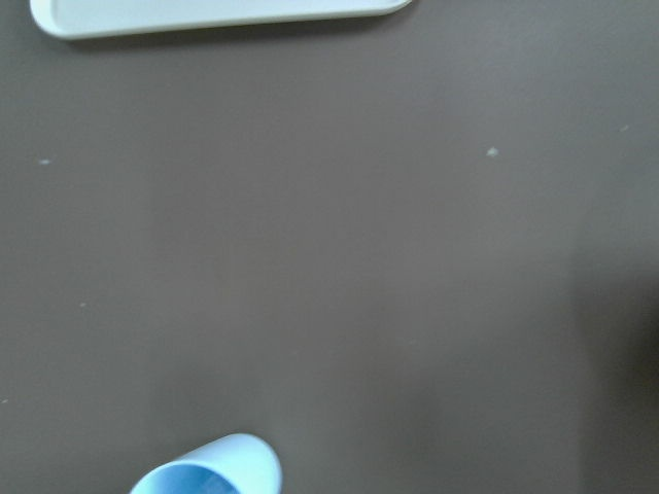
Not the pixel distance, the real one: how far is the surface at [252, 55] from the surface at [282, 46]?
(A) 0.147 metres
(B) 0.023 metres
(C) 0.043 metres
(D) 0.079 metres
B
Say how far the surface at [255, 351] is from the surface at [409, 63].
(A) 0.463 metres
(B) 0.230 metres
B
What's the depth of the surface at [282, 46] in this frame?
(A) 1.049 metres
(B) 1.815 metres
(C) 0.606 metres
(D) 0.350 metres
D
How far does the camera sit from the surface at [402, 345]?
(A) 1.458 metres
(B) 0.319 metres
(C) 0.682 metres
B
